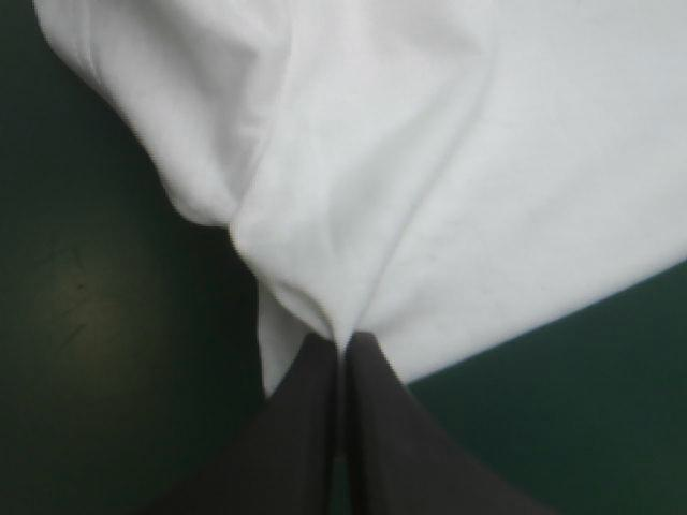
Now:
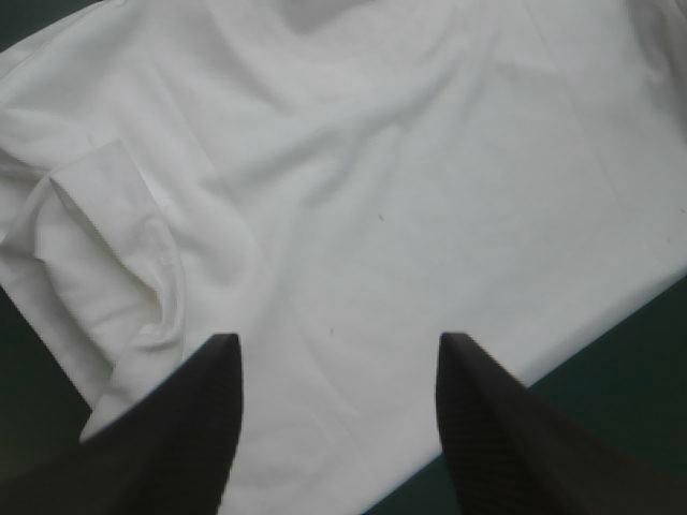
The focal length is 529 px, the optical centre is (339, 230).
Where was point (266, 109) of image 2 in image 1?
out of view
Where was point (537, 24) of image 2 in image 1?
out of view
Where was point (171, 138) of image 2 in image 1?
out of view
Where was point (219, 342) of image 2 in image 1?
on the gripper
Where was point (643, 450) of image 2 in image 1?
out of view
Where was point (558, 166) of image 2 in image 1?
out of view
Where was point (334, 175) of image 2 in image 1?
out of view
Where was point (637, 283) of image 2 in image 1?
out of view
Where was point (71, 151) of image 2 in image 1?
out of view
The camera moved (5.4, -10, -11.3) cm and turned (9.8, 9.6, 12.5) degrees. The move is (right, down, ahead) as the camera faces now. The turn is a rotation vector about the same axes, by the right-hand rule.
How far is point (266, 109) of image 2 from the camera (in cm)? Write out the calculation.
In image 1: out of view, so can't triangulate
Depth ≈ 32.1 cm
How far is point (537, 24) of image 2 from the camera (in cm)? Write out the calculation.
In image 1: out of view, so can't triangulate
Depth ≈ 37.3 cm
